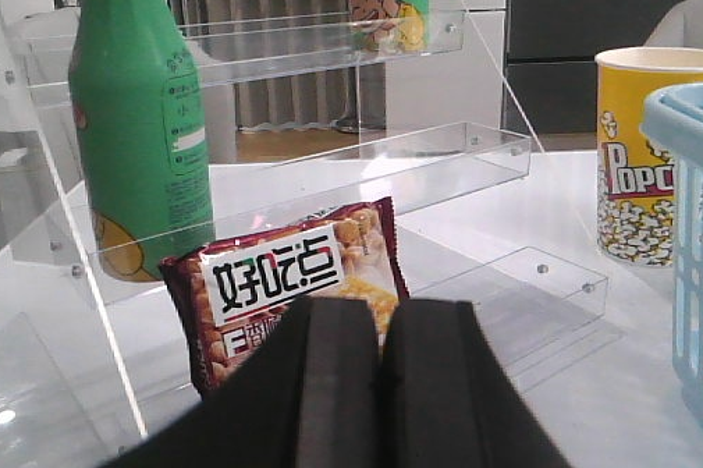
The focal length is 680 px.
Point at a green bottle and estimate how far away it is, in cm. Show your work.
Location: (134, 73)
Opposite edges: (70, 91), (196, 71)
Span in the image = sqrt((196 - 70)^2 + (91 - 71)^2) = 128 px
Real span: about 6.3 cm
Distance = focal length * real span / span in the image = 680 * 6.3 / 128 = 33.5 cm
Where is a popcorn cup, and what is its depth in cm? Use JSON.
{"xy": [635, 184], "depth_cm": 58.4}
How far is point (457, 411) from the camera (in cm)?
8.3
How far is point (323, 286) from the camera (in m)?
0.383
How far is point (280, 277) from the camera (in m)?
0.368
